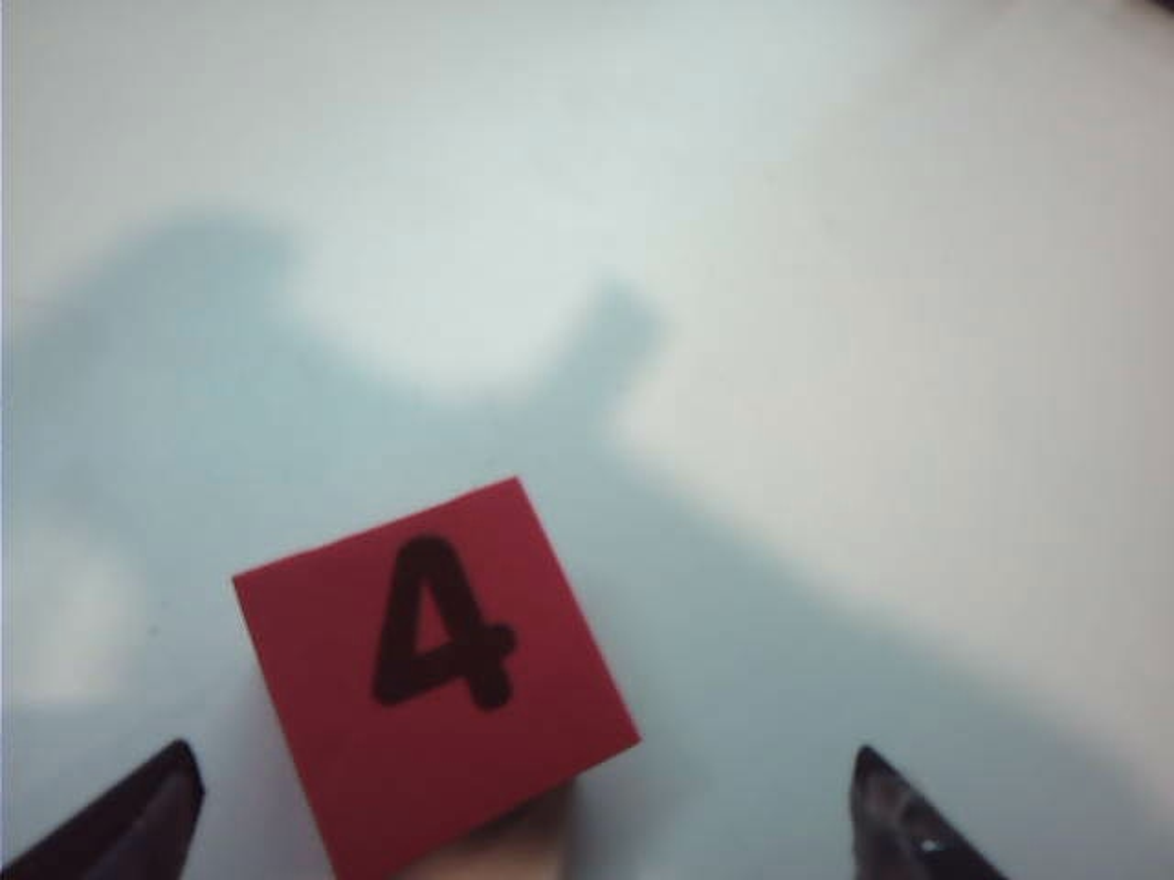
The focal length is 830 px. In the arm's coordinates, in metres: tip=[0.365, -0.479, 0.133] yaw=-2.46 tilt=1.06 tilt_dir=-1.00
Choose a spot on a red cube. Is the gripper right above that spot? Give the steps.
Red cube: at (443, 688)
Going straight down, the gripper lands at: (494, 814)
Error right in the image ≈ -0.010 m
Error up in the image ≈ 0.017 m
Image right, in the arm's axes = (cos(yaw), sin(yaw)) = (cos(-2.46), sin(-2.46)) = (-0.777, -0.630)
Image up, in the arm's axes = (-sin(yaw), cos(yaw)) = (0.630, -0.777)
Move = error right * image right + error up * image up = -0.010 * (-0.777, -0.630) + 0.017 * (0.630, -0.777) = (0.018, -0.007) m
Target = tip + move = (0.365, -0.479) + (0.018, -0.007) = (0.383, -0.486) m
Distance to move = sqrt(0.018^2 + (-0.007)^2) = 0.019 m
Lined up (within 0.02 m)? 0.019 < 0.02, so yes
